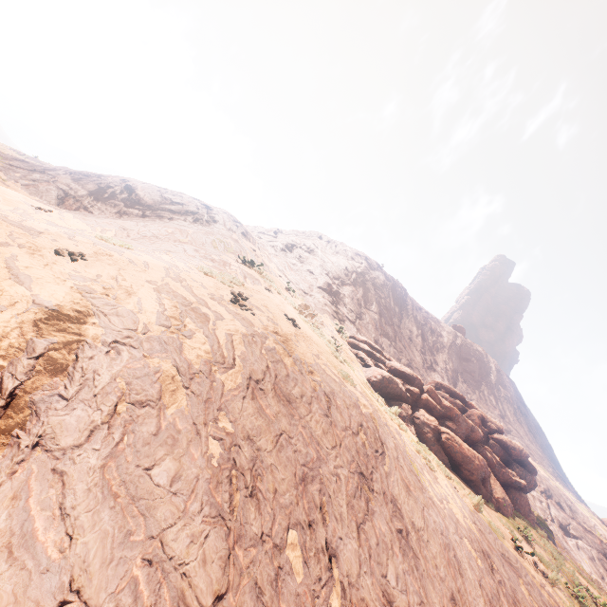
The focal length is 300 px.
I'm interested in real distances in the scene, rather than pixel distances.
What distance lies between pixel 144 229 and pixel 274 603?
46.6ft

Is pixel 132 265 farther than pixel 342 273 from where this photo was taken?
No

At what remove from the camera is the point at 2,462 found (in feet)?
7.58

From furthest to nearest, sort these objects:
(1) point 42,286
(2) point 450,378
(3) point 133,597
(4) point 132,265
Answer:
1. (2) point 450,378
2. (4) point 132,265
3. (1) point 42,286
4. (3) point 133,597

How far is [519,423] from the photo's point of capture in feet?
168

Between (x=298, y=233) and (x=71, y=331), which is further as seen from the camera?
(x=298, y=233)

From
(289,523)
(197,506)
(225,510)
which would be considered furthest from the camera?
(289,523)

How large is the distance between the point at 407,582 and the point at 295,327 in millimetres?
6704

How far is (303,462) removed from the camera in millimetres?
5070

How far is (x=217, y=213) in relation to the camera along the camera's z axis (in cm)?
2141

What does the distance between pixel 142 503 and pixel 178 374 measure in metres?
1.71

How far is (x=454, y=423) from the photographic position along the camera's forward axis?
52.0ft

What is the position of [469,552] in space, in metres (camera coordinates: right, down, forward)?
(4.04, 6.04, 7.36)

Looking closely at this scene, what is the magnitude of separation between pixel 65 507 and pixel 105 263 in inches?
171

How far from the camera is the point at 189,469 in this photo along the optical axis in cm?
351

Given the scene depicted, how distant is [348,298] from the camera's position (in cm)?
2984

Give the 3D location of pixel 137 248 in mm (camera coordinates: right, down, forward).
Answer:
(-5334, -1788, 9781)

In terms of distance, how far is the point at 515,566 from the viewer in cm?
907

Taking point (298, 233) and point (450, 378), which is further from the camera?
point (450, 378)

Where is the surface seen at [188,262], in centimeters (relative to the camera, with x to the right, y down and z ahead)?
(-391, -140, 1030)

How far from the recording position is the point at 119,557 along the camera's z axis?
8.24 feet

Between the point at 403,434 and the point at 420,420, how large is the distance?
4970 mm

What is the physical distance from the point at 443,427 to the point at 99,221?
60.6 feet
